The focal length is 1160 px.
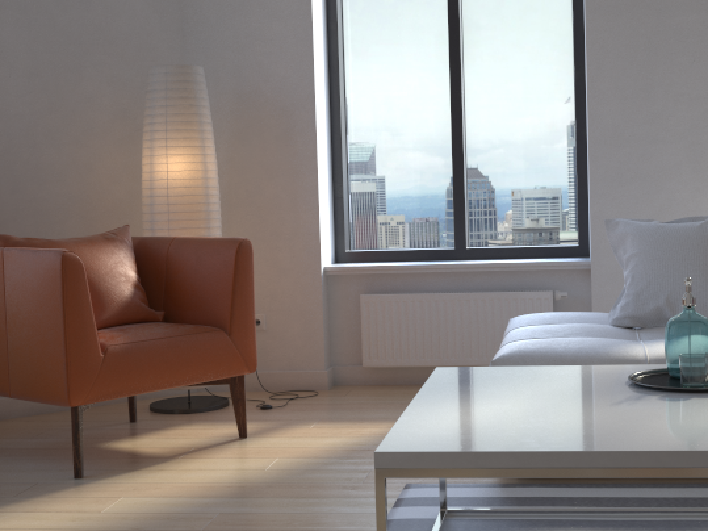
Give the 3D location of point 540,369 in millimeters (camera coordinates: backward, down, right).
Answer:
(-3246, 293, 523)

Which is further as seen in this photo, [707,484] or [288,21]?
[288,21]

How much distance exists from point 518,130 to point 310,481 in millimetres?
2650

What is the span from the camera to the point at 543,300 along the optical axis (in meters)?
5.54

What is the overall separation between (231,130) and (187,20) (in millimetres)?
580

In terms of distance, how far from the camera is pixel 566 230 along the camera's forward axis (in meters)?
5.92

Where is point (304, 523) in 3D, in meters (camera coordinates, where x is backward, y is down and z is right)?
(-3.42, 0.75, -0.14)

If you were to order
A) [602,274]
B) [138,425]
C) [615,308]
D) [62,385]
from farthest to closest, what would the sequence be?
[602,274]
[138,425]
[615,308]
[62,385]

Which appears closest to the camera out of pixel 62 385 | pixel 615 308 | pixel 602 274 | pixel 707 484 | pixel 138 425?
pixel 707 484

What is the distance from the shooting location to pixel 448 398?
2.86 m

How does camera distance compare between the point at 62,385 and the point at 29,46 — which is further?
the point at 29,46

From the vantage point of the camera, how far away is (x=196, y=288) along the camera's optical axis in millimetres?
4677

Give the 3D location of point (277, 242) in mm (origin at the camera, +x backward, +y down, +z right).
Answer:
(-5721, -113, -369)

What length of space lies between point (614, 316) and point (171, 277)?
1.79 m

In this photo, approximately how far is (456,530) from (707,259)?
1597 mm

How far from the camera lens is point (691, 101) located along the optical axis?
5.32 m

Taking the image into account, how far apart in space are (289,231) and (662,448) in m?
3.64

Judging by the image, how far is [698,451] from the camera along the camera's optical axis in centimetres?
219

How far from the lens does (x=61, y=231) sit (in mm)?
5434

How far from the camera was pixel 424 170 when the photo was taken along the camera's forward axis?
603 centimetres

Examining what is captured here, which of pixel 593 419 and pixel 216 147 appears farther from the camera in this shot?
pixel 216 147

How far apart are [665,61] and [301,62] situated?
1.73 m

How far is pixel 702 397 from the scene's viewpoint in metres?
2.73
